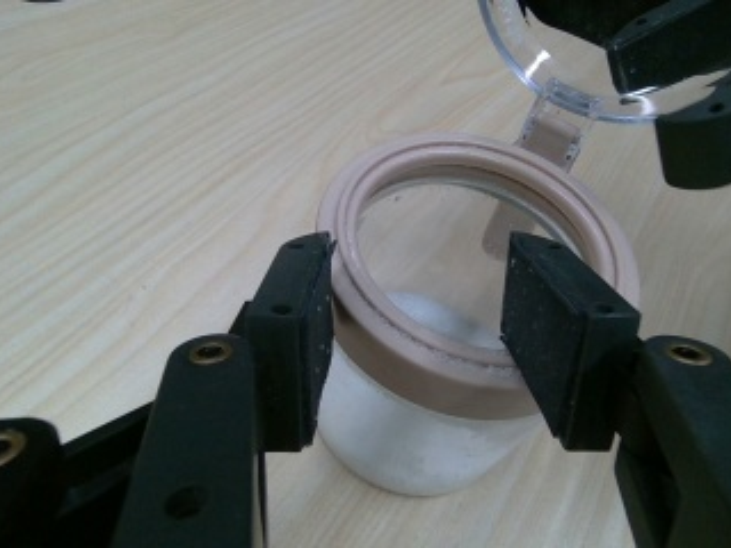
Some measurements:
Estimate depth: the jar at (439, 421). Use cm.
Around 12 cm.
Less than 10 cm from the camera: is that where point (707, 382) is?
Yes.
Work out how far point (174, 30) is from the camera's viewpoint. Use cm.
Around 33 cm.
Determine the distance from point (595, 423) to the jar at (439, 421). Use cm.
Around 5 cm.
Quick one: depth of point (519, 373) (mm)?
Around 99 mm.
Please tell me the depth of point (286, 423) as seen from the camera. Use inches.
Around 3 in.
